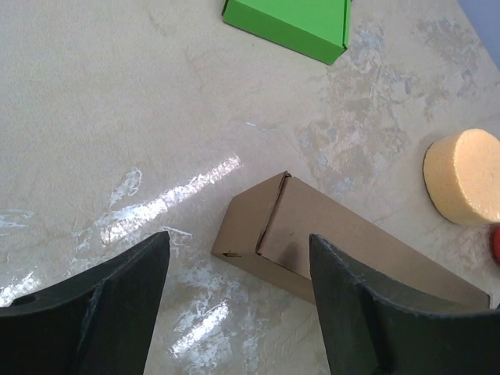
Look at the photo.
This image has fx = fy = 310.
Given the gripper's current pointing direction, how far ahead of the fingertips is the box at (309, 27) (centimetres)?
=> 23.1
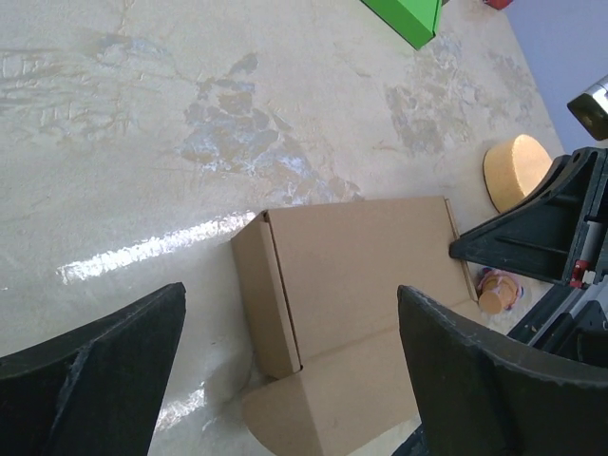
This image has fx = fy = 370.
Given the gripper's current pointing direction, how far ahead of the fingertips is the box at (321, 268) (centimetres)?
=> 5.1
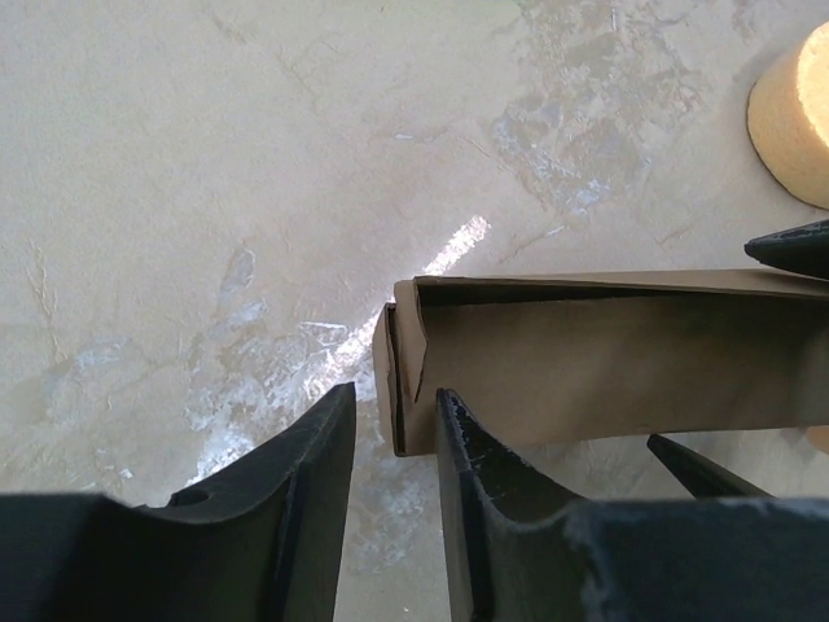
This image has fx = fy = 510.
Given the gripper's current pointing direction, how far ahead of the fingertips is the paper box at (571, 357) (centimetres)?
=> 2.2
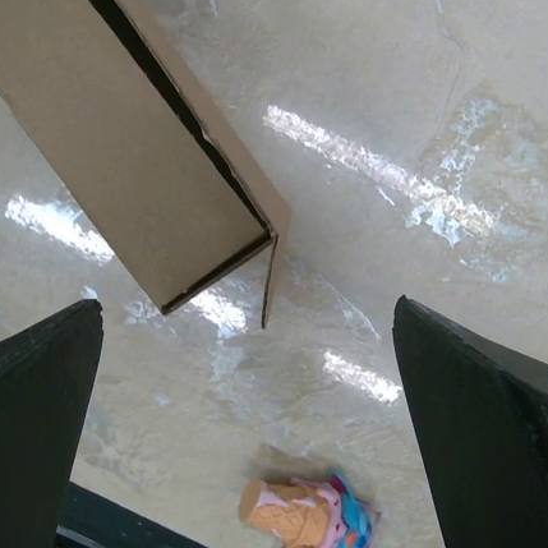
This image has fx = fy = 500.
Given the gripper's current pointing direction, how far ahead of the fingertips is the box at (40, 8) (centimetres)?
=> 8.8
